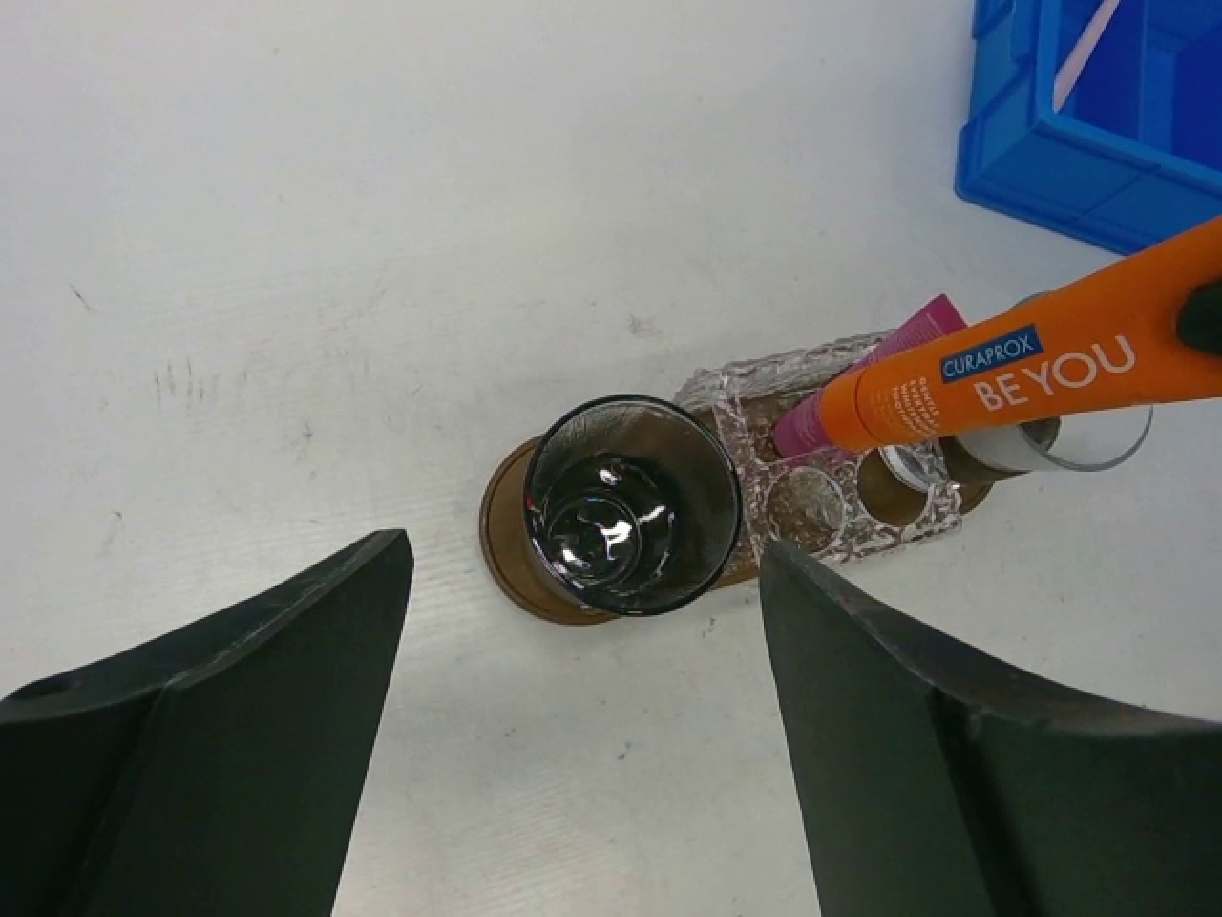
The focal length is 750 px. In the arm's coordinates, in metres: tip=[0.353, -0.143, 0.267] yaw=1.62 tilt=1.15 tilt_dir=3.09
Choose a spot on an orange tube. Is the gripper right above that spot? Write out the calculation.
Orange tube: at (1093, 344)
Where the gripper would land: (498, 619)
Offset right in the image ~ 0.123 m
Offset up in the image ~ 0.054 m
Image right, in the arm's axes = (cos(yaw), sin(yaw)) = (cos(1.62), sin(1.62)) = (-0.049, 0.999)
Image up, in the arm's axes = (-sin(yaw), cos(yaw)) = (-0.999, -0.049)
Move = offset right * image right + offset up * image up = 0.123 * (-0.049, 0.999) + 0.054 * (-0.999, -0.049) = (-0.060, 0.120) m
New position = tip + move = (0.353, -0.143) + (-0.060, 0.120) = (0.293, -0.023) m
Length of the move = sqrt((-0.060)**2 + 0.120**2) = 0.134 m
Lined up (within 0.02 m)? 0.134 >= 0.02, so no
